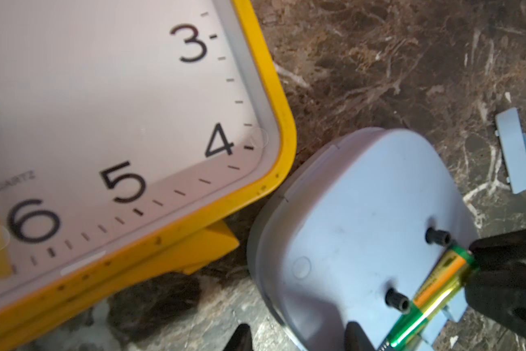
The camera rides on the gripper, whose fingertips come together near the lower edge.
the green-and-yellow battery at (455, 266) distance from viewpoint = 11.5 centimetres
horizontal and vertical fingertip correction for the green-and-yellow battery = Right 6.7 centimetres, up 0.6 centimetres
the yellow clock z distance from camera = 7.6 centimetres
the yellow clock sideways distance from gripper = Left 5.3 centimetres
